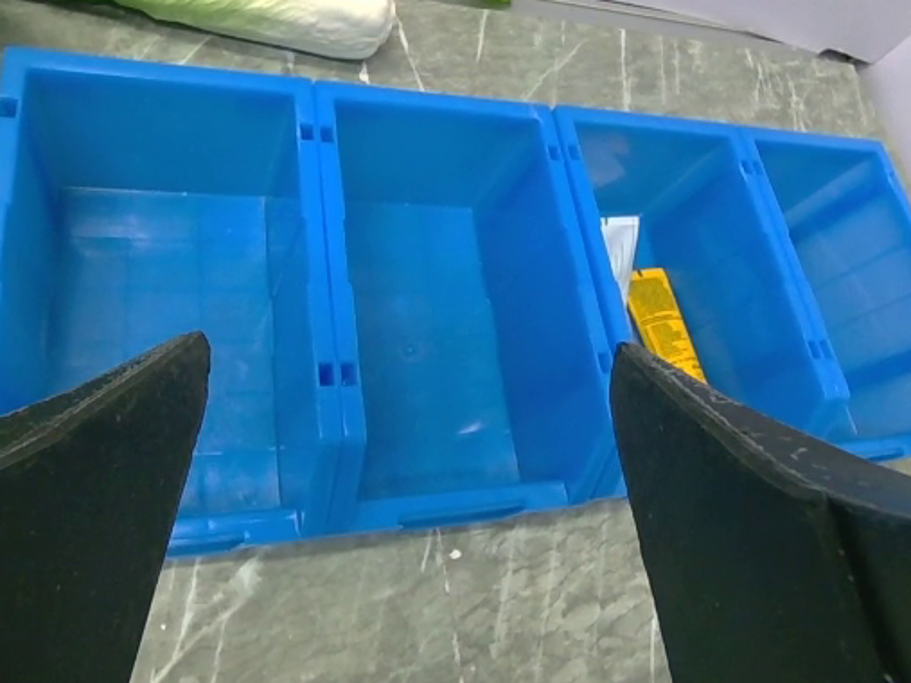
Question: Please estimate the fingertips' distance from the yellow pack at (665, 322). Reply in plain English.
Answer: About 41.6 cm straight-line.

